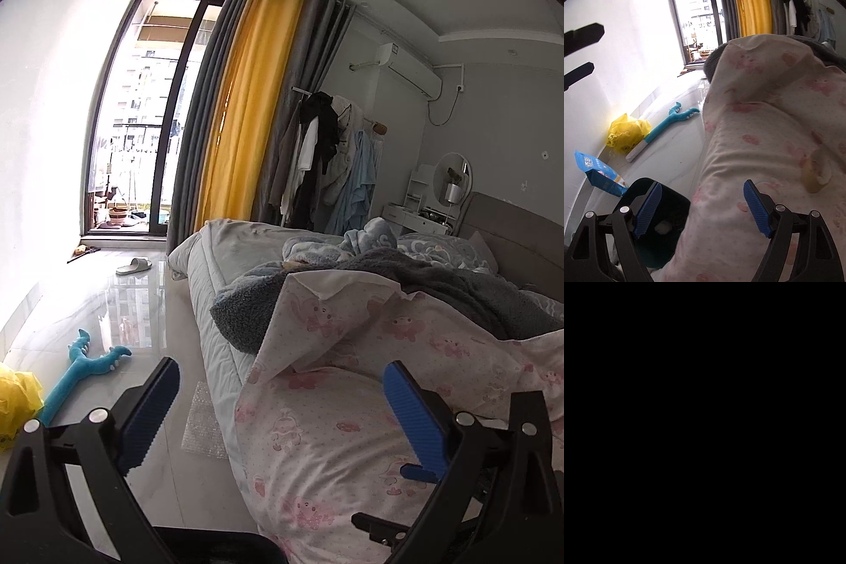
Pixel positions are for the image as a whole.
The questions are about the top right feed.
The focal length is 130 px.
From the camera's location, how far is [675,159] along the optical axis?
755 mm

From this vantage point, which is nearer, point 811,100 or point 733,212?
point 733,212

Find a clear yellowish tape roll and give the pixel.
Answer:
(816,171)

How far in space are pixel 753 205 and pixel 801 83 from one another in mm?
239

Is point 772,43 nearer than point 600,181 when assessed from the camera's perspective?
Yes

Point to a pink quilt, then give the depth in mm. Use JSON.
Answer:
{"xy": [778, 130], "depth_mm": 202}

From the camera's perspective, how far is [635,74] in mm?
1008

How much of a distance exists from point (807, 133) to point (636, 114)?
1.256 m

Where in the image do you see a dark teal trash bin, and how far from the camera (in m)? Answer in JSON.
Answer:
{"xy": [667, 225], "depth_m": 0.473}

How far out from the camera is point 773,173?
5.76 inches

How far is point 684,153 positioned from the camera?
0.774 metres

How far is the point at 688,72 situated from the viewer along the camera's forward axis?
1842 millimetres

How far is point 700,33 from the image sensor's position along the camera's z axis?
7.283 feet

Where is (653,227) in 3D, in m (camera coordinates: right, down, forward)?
(-0.223, 0.375, 0.463)

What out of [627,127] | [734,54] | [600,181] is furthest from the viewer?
[627,127]

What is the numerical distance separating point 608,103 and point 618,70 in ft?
0.989

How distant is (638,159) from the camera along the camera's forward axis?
2.591ft

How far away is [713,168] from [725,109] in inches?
5.96

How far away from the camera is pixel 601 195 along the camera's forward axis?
2.022ft

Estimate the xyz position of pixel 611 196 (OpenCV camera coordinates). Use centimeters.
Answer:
(-57.5, 33.3, 61.6)
